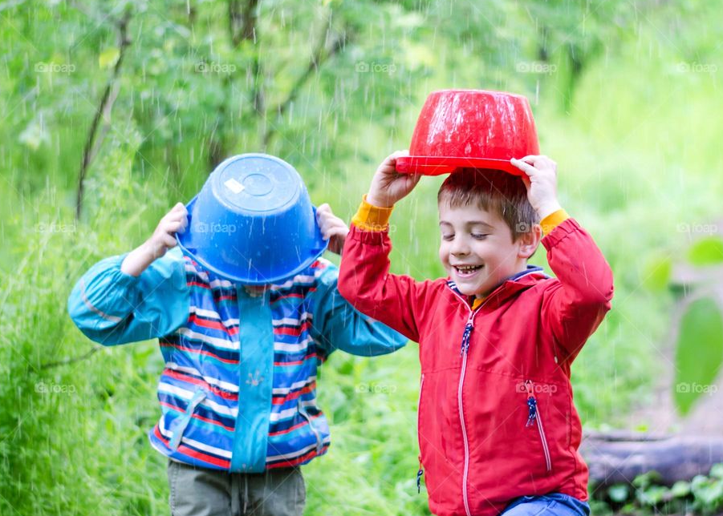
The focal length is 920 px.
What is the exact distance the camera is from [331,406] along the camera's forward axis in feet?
15.3

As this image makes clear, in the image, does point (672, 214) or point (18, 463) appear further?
point (672, 214)

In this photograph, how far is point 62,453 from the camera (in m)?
3.62

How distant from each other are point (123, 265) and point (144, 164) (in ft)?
7.19

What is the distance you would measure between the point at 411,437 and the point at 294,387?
6.09 ft

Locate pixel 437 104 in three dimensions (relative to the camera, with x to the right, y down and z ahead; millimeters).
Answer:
(215, -433, 2606)

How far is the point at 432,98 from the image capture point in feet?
8.69

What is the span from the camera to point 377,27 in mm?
5102

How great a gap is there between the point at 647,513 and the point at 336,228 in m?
2.55

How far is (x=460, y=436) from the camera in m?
2.53

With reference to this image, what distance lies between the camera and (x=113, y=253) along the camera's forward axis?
12.7ft

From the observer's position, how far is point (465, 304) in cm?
267

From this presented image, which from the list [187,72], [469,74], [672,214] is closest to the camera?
[187,72]

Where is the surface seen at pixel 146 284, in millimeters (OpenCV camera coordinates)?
(-671, 81, 2881)

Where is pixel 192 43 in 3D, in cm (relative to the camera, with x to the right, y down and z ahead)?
(-88, -112, 481)

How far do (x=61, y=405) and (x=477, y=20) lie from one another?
11.3 ft

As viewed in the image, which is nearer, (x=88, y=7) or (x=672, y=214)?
(x=88, y=7)

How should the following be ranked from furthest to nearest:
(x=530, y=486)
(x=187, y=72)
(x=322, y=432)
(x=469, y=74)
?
(x=469, y=74)
(x=187, y=72)
(x=322, y=432)
(x=530, y=486)

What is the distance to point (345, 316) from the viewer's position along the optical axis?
3.00 meters

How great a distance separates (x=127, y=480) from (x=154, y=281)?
128 cm

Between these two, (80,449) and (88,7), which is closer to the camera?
(80,449)

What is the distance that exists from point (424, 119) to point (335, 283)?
0.67 metres

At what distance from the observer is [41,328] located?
3661mm
